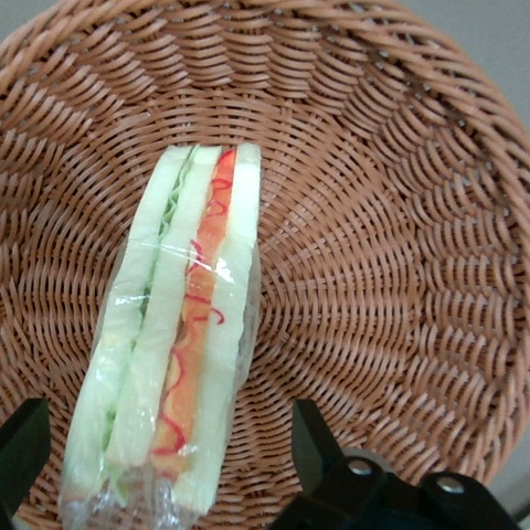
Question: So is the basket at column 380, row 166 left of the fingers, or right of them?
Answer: Right.

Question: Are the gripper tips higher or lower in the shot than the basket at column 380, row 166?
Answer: Lower.

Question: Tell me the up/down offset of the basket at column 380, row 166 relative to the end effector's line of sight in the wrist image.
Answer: Up by 4 in.

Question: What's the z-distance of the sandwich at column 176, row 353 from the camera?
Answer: 6 in.

